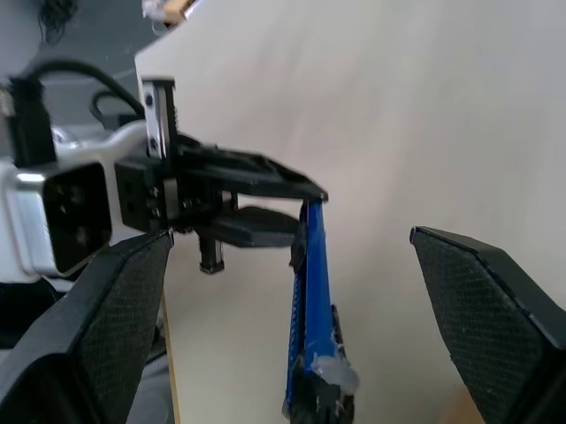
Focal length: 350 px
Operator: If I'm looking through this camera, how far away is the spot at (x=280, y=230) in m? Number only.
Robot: 0.150
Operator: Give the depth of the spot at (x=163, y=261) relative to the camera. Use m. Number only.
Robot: 0.095
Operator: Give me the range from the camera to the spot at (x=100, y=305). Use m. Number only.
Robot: 0.061
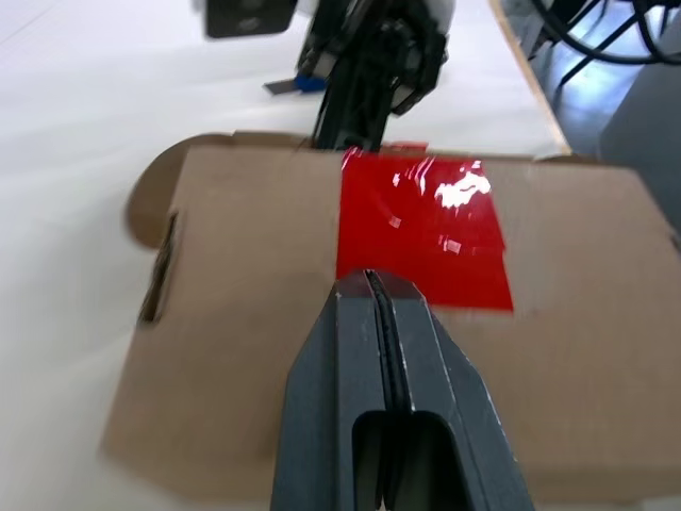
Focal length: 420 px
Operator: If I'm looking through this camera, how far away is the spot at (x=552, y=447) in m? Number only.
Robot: 0.091
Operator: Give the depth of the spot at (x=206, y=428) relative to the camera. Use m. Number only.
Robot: 0.088
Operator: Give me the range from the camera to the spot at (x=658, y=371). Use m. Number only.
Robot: 0.101
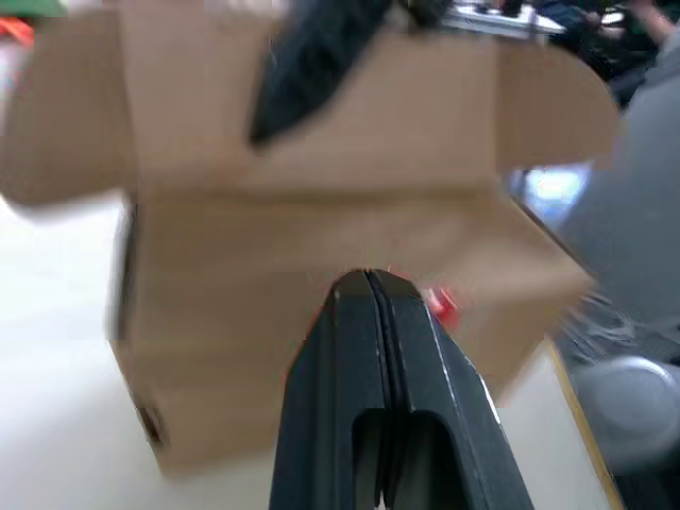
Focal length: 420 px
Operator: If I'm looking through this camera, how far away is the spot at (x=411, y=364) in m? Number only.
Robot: 0.062
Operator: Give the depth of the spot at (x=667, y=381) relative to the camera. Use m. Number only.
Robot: 0.408
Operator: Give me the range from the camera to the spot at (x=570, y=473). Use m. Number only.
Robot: 0.194
